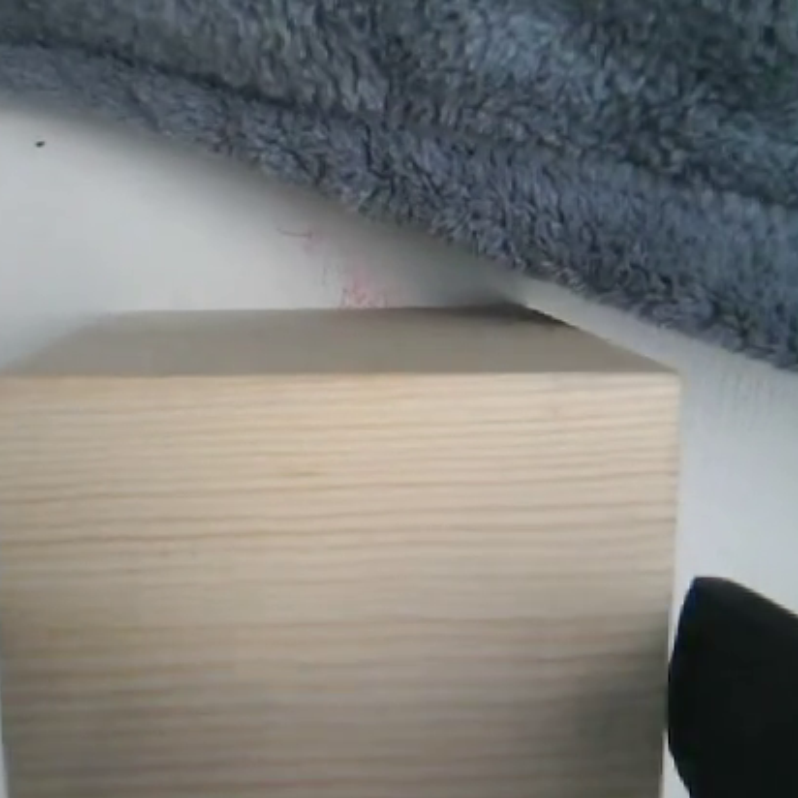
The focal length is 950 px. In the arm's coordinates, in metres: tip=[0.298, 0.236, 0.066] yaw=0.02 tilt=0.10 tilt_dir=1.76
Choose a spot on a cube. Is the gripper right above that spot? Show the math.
Cube: at (332, 622)
Going straight down, the gripper lands at: (307, 696)
Gap right in the picture ≈ 0.002 m
Gap up in the picture ≈ 0.014 m
Picture right, in the arm's axes = (cos(yaw), sin(yaw)) = (cos(0.02), sin(0.02)) = (1.000, 0.020)
Picture up, in the arm's axes = (-sin(yaw), cos(yaw)) = (-0.020, 1.000)
Move = gap right × picture right + gap up × picture up = 0.002 × (1.000, 0.020) + 0.014 × (-0.020, 1.000) = (0.002, 0.014) m
Target = tip + move = (0.298, 0.236) + (0.002, 0.014) = (0.300, 0.250) m
Distance to move = √(0.002² + 0.014²) = 0.014 m
Lined up (within 0.02 m)? 0.014 < 0.02, so yes
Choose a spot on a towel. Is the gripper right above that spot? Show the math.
Towel: at (551, 138)
Going straight down, the gripper lands at: (307, 696)
Gap right in the picture ≈ 0.032 m
Gap up in the picture ≈ 0.068 m
Picture right, in the arm's axes = (cos(yaw), sin(yaw)) = (cos(0.02), sin(0.02)) = (1.000, 0.020)
Picture up, in the arm's axes = (-sin(yaw), cos(yaw)) = (-0.020, 1.000)
Move = gap right × picture right + gap up × picture up = 0.032 × (1.000, 0.020) + 0.068 × (-0.020, 1.000) = (0.031, 0.069) m
Target = tip + move = (0.298, 0.236) + (0.031, 0.069) = (0.329, 0.305) m
Distance to move = √(0.031² + 0.069²) = 0.076 m
Lined up (within 0.02 m)? 0.076 ≥ 0.02, so no
